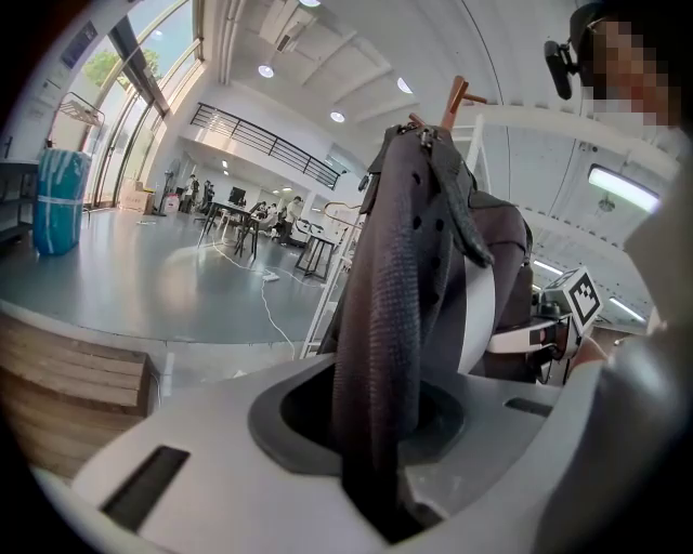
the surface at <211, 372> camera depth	0.79 m
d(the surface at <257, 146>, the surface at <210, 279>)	5.66 m
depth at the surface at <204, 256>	1.82 m
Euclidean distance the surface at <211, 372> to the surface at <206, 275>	1.15 m
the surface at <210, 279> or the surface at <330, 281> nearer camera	the surface at <330, 281>
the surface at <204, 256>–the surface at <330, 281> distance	2.06 m
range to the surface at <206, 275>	1.46 m
